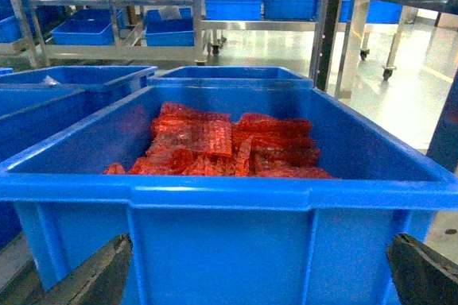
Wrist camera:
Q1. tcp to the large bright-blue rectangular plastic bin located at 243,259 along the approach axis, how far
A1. About 10.3 cm along the axis.

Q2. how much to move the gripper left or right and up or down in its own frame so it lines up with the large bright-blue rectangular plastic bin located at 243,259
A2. Go 0.1 cm to the right and 11.1 cm down.

